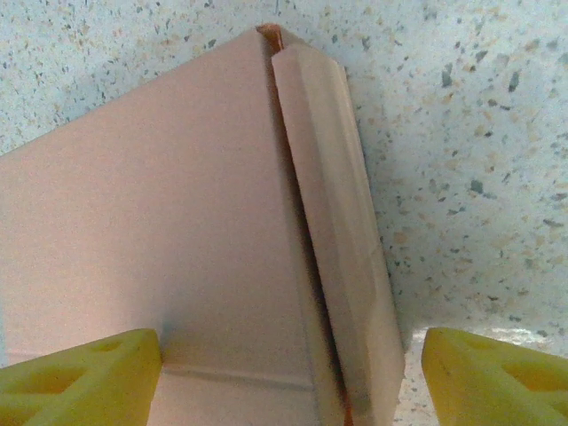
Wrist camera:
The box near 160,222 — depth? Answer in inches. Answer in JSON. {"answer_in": 3}
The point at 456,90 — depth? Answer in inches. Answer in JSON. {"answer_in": 4}
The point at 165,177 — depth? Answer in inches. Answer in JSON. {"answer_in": 3}
